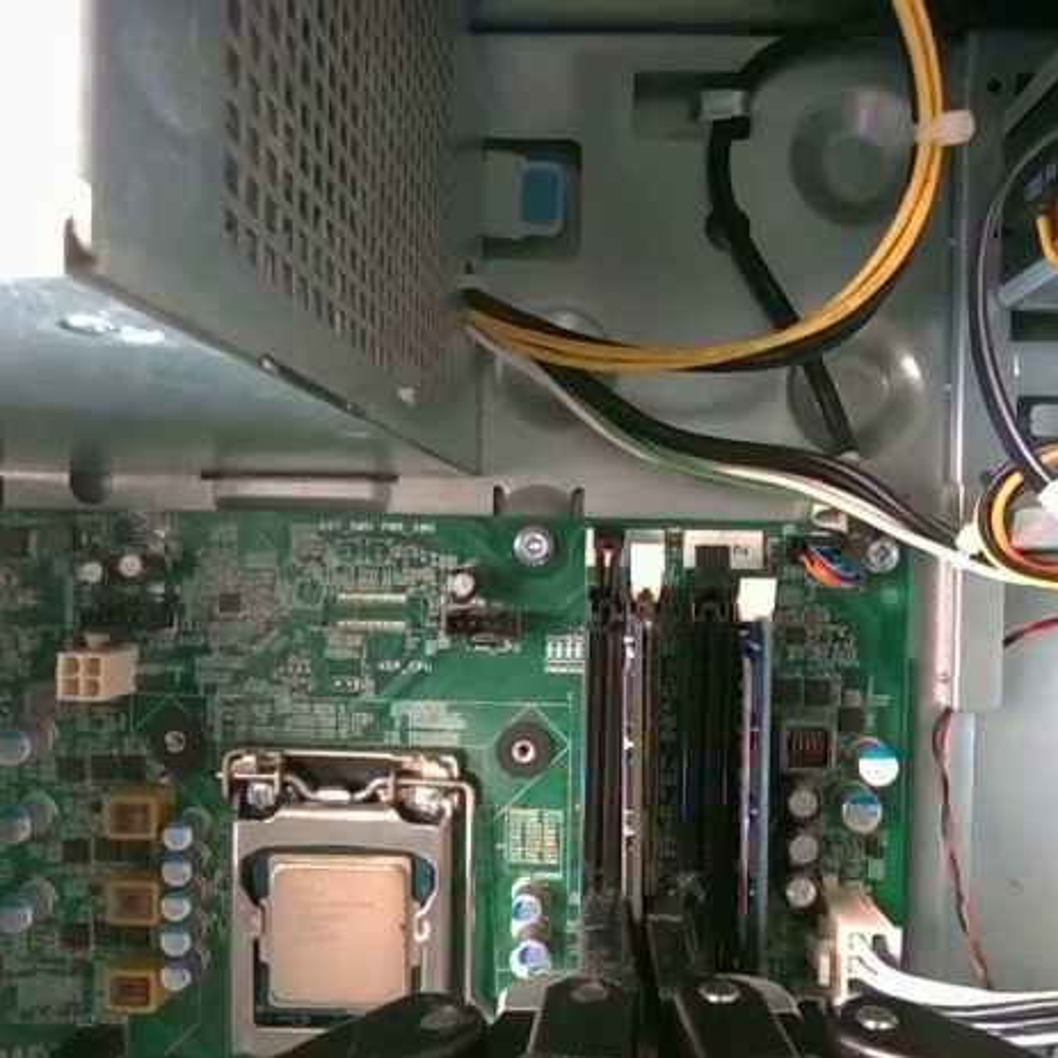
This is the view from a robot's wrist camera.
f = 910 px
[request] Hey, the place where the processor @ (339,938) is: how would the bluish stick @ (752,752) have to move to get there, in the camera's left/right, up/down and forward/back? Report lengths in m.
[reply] 0.083 meters to the left / 0.042 meters down / 0.016 meters forward
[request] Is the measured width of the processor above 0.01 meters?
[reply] yes
